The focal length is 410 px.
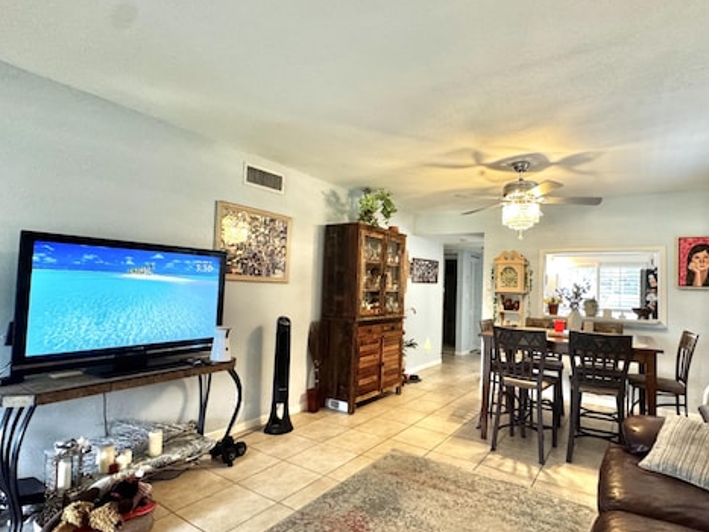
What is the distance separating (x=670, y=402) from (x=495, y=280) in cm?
240

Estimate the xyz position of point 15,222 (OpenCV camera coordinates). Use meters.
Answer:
(-1.88, -0.24, 2.56)

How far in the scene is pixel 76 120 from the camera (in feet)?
9.11

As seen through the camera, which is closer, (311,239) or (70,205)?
(70,205)

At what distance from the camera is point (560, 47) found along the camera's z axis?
189 centimetres

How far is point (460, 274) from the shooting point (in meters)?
8.21

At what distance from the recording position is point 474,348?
27.5 ft

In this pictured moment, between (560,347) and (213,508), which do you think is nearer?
(213,508)

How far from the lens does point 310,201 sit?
4.50 metres

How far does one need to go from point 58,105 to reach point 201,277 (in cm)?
130

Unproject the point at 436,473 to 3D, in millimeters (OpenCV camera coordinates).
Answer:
(589, 1463, 2855)

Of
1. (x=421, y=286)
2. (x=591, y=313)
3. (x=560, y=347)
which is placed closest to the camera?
(x=560, y=347)

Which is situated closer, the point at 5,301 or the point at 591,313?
the point at 5,301

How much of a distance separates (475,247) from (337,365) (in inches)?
177

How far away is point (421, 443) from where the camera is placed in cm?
345

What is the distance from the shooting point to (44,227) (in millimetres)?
2653

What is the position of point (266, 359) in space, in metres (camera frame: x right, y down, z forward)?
(-0.80, 0.88, 3.98)

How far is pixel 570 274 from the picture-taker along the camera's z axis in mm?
4980

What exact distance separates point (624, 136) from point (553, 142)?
492 mm

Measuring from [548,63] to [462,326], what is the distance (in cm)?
659

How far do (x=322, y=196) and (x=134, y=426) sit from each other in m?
2.78

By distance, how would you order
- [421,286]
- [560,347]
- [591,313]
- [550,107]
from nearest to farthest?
1. [550,107]
2. [560,347]
3. [591,313]
4. [421,286]

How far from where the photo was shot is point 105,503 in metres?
2.22
